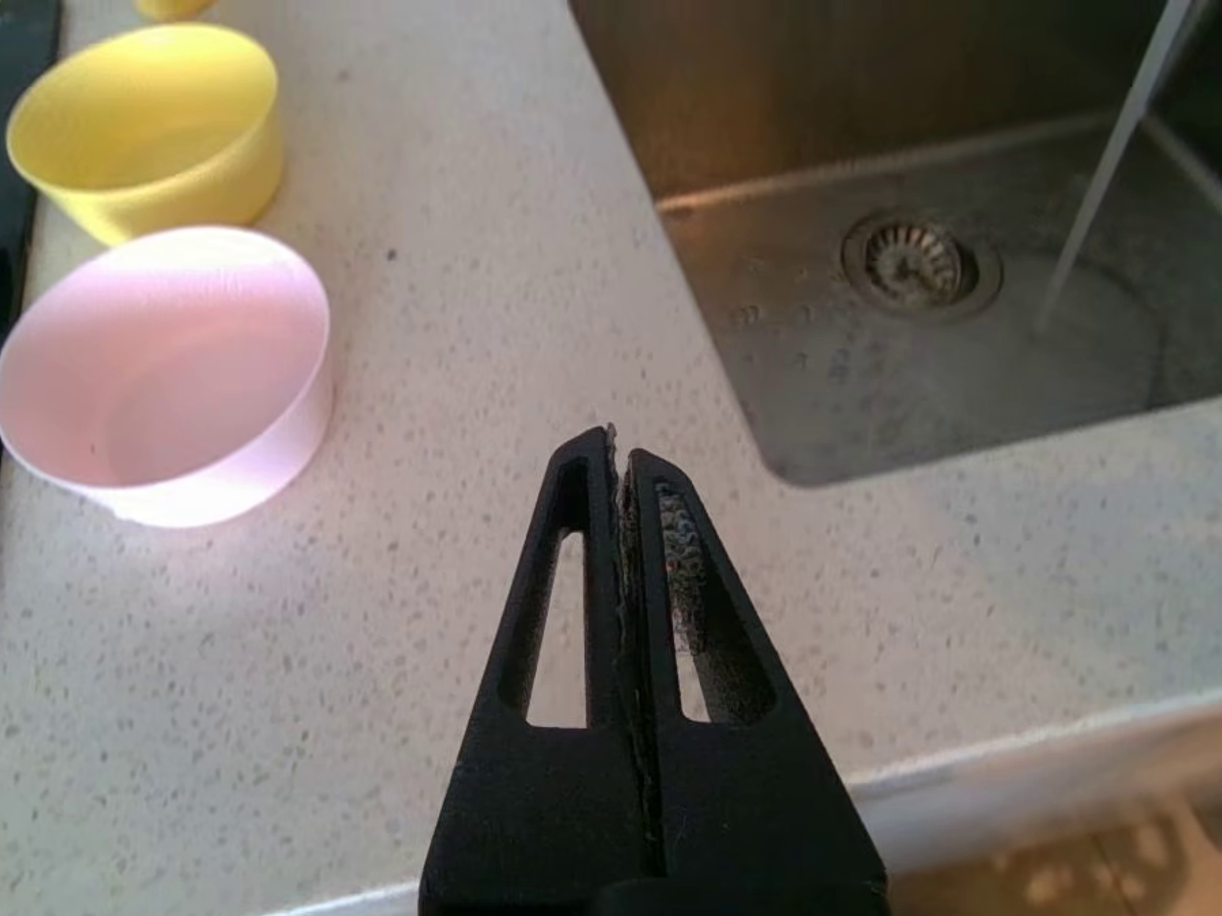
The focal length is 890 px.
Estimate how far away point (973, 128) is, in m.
0.691
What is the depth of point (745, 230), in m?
0.681
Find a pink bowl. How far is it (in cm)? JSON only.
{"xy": [163, 362], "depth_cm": 37.0}
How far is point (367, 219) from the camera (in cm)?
40.8
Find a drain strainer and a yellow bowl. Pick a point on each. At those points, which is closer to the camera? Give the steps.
Drain strainer: pixel (912, 269), depth ~ 64.4 cm
Yellow bowl: pixel (146, 133), depth ~ 43.2 cm
Compare the depths: 43.2 < 64.4
Closer: yellow bowl
